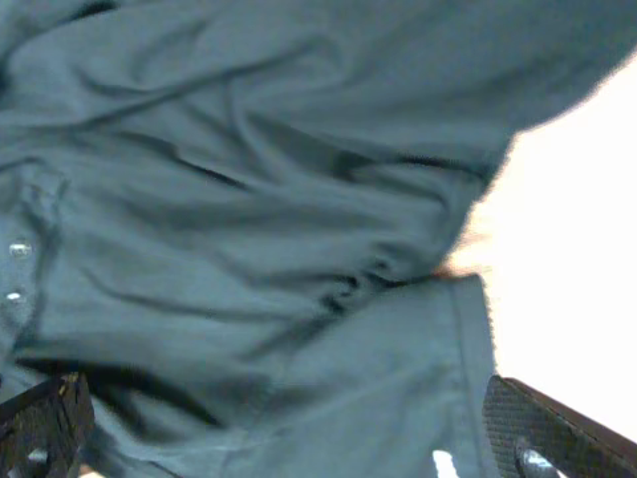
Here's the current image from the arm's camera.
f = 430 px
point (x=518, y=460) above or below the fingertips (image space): below
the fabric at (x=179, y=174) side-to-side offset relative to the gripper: left by 59 millimeters
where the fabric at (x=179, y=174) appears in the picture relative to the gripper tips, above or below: above
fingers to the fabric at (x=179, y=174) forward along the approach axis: 154 millimeters
